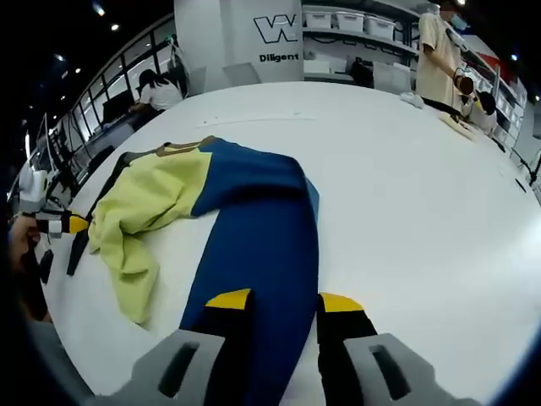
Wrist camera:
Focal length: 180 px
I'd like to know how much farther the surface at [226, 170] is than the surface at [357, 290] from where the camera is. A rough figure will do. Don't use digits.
three inches

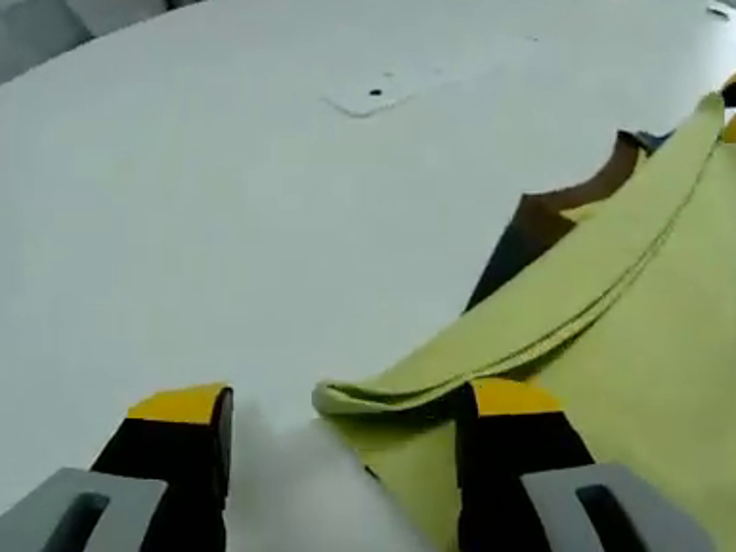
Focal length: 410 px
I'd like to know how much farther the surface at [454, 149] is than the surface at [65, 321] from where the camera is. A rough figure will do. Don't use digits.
three inches

